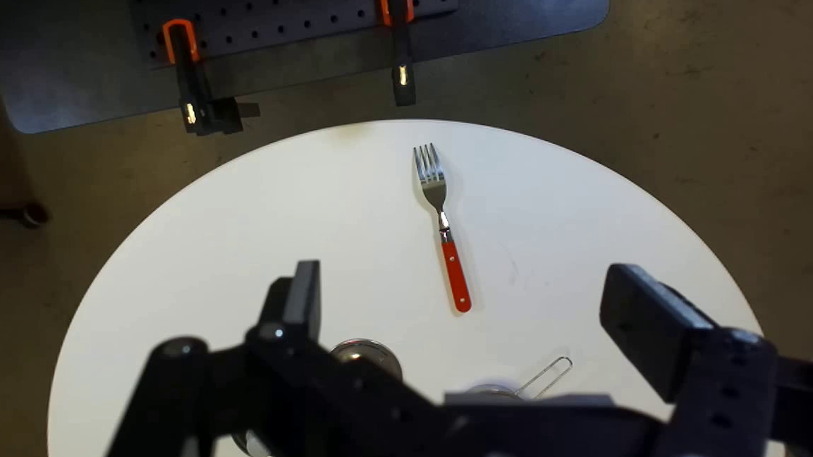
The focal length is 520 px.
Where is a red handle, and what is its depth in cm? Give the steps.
Location: (450, 257)
Endpoints: (446, 242), (465, 312)
Apparent size = √((465 - 446)² + (312 - 242)²) = 73 px
Real size ≈ 8.5 cm
Depth = focal length · real size / apparent size = 520 · 8.5 / 73 = 60.5 cm
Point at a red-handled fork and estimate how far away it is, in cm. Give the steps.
Location: (429, 166)
Endpoints: (422, 146), (469, 309)
Apparent size = √((469 - 422)² + (309 - 146)²) = 170 px
Real size ≈ 18.9 cm
Depth = focal length · real size / apparent size = 520 · 18.9 / 170 = 57.8 cm
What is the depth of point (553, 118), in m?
1.28
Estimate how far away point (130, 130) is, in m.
1.36
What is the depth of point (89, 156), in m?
1.39
